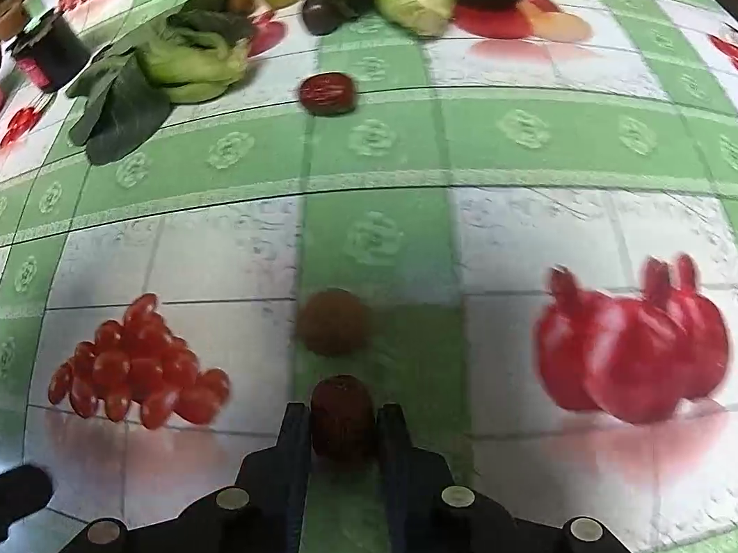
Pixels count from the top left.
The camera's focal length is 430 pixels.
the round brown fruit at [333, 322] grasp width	2.5 cm
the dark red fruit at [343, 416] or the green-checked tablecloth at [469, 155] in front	The dark red fruit
